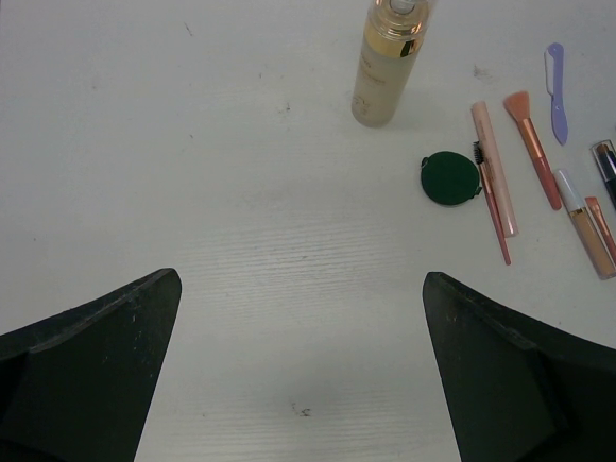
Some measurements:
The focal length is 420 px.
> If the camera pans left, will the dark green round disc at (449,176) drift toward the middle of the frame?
no
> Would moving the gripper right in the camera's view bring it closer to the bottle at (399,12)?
yes
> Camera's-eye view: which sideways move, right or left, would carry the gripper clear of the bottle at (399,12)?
left
